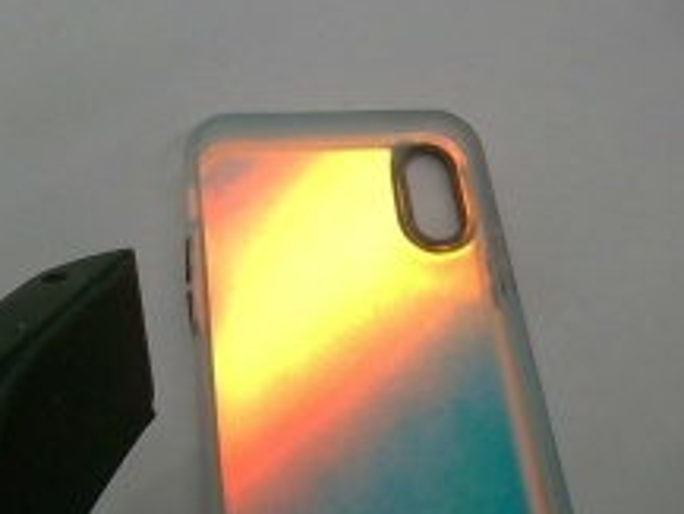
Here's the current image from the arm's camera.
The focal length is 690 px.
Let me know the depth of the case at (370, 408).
15.3 cm
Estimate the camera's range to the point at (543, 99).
20.0 cm
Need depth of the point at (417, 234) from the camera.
17.3 cm
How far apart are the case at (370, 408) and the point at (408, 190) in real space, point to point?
5.9 cm
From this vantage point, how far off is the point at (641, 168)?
19.5 cm
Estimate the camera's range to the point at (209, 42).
19.1 cm
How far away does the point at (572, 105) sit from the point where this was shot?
20.1 cm
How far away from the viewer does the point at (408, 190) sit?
18.0 cm
